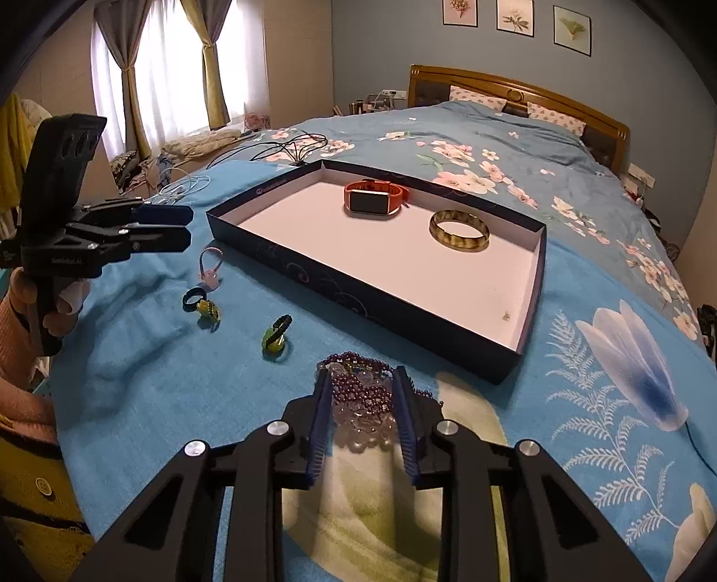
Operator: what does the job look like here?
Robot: It looks like small accessories are being picked up from the bed and sorted into the shallow box.
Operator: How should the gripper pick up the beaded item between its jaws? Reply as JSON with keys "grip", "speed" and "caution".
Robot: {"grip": "gentle pinch around the middle of the bunch", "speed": "slow", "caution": "loose strands may dangle or snag, so lift straight up and check nothing is caught"}
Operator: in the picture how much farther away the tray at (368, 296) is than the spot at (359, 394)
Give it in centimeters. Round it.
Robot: approx. 3 cm
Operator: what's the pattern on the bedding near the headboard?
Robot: It has a floral print with pinkish flowers and leaves on a blue-grey background.
